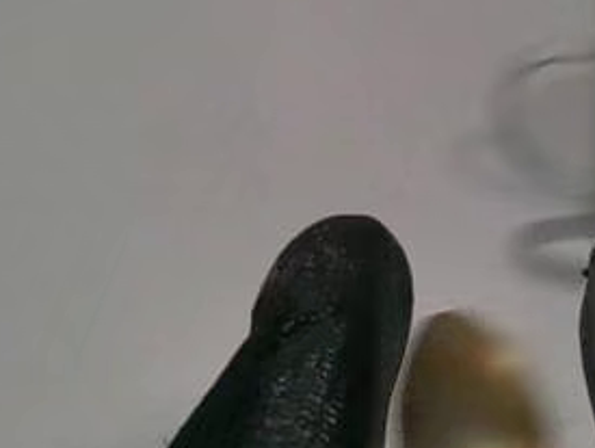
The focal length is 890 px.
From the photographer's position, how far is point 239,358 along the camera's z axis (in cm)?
7.5

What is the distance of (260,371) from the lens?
0.231 ft

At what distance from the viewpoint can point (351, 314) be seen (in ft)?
0.26

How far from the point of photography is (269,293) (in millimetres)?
86

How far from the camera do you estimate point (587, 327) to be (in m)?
0.09

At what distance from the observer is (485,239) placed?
11.95 inches

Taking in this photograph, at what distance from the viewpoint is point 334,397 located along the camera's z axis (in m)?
0.07

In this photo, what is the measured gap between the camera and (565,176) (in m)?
0.32
